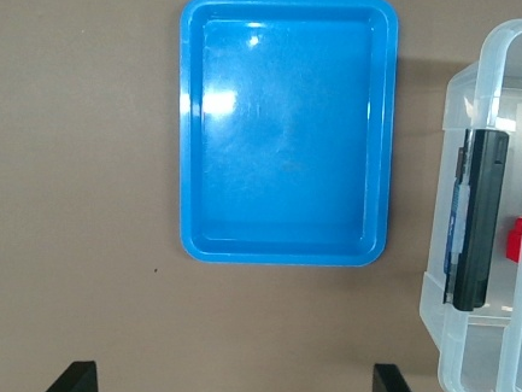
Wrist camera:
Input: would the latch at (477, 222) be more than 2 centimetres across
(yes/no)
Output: Yes.
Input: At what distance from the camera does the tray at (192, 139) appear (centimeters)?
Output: Approx. 58.5 centimetres.
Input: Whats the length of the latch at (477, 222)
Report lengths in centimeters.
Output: Approx. 17.8 centimetres.
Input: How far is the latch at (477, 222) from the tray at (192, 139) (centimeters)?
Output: Approx. 34.2 centimetres.
